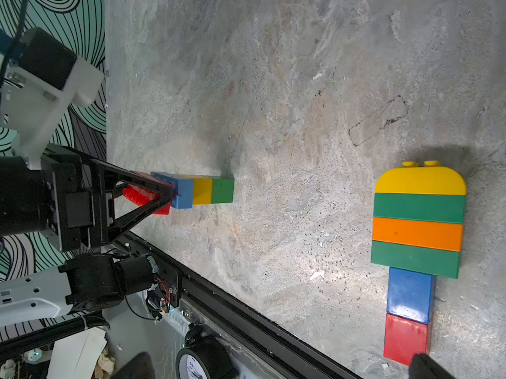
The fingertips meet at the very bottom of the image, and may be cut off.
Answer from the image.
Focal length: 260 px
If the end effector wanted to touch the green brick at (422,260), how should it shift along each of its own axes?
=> Right by 11.1 cm, down by 2.6 cm, forward by 10.7 cm
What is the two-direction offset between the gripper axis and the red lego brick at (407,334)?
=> Right by 10.6 cm, down by 8.4 cm
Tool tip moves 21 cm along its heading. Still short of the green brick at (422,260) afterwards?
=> No
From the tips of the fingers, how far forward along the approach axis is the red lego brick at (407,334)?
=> About 9.1 cm
